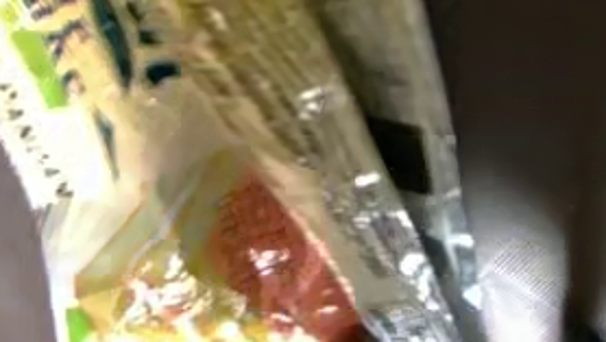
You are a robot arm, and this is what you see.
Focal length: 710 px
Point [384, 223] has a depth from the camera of 3.1 inches.
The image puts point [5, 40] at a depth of 3.2 inches.
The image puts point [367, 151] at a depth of 2.9 inches.
